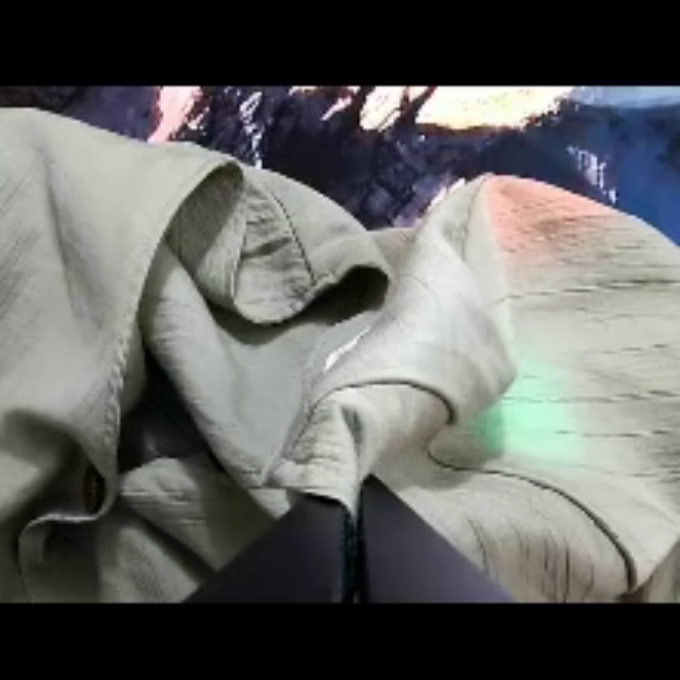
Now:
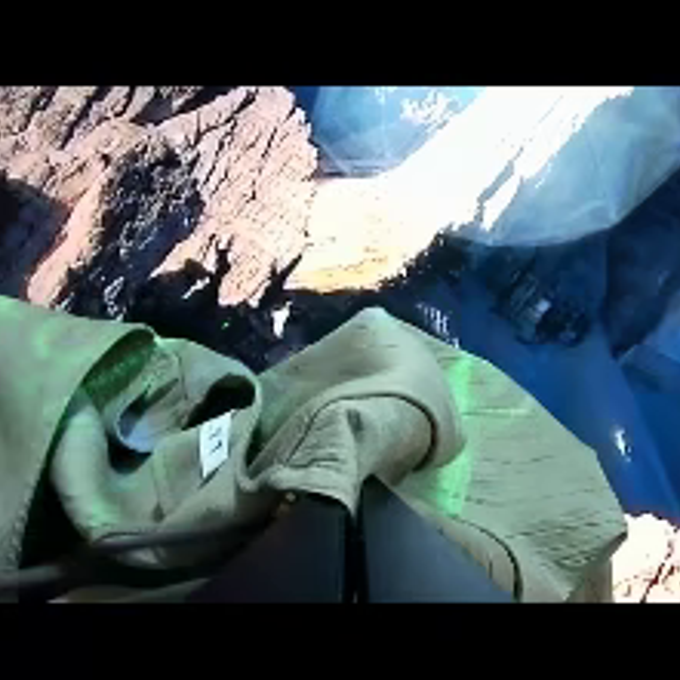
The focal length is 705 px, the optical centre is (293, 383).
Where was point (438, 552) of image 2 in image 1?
on the gripper
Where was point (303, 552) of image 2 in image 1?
on the gripper
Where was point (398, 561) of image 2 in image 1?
on the gripper
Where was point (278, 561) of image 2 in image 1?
on the gripper
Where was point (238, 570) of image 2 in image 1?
on the gripper
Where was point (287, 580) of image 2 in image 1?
on the gripper
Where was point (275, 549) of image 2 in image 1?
on the gripper
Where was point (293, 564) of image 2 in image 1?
on the gripper
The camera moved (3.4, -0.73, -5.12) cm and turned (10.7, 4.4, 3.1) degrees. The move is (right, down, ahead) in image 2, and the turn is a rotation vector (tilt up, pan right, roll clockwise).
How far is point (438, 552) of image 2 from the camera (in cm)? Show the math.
Same point in image 1: it moves with the camera, so can't triangulate
Depth by eye ≈ 11.9 cm
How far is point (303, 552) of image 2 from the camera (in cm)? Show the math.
Same point in image 1: it moves with the camera, so can't triangulate
Depth by eye ≈ 11.9 cm
